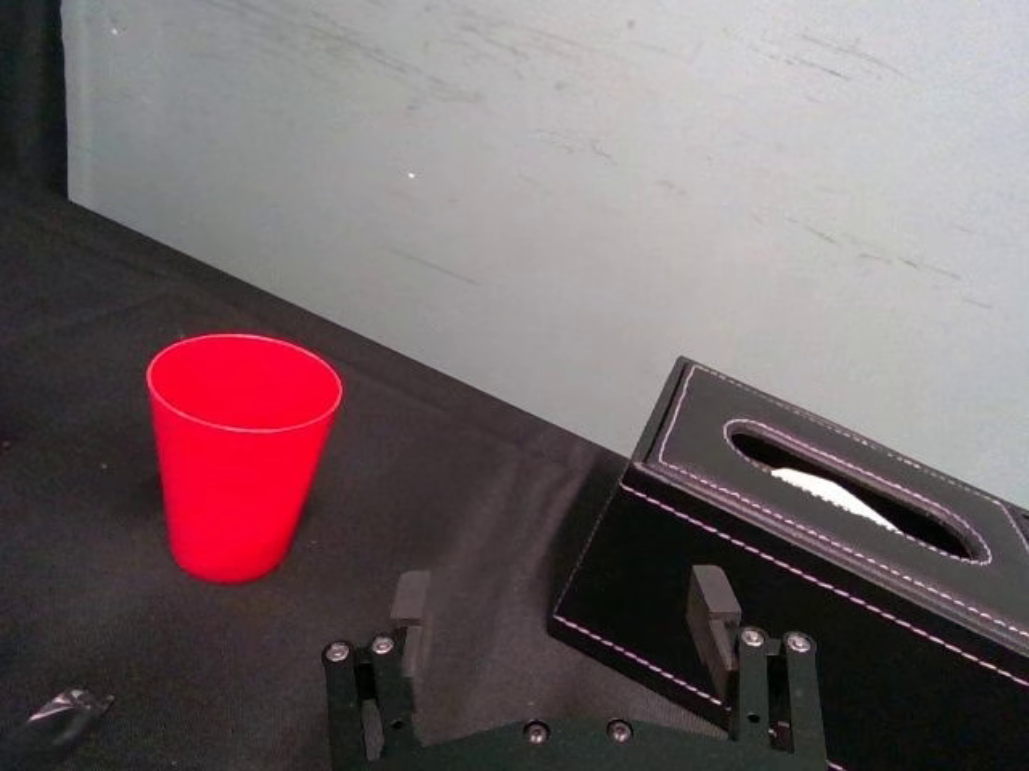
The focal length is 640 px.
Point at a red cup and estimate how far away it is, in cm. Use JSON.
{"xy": [245, 405], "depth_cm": 26.3}
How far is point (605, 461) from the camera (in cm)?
40.7
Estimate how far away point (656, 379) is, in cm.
70.5
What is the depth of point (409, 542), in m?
0.30
